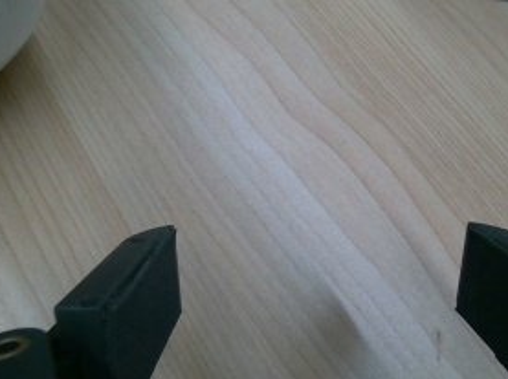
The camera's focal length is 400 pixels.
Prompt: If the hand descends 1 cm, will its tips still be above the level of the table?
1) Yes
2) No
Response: 1) Yes

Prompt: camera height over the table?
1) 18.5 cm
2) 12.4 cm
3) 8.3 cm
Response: 2) 12.4 cm

